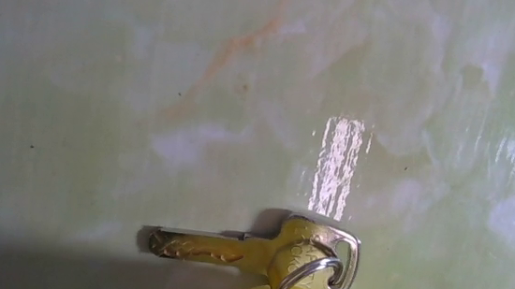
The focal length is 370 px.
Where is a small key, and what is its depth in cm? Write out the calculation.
Pixel: (291, 258)
Opposite edges: (157, 255), (359, 255)
Apparent size = 359 - 157 = 202 px
Real size ≈ 5.3 cm
Distance = focal length · real size / apparent size = 370 · 5.3 / 202 = 9.7 cm
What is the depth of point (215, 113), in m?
0.085
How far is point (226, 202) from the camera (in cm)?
9.1
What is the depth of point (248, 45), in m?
0.083
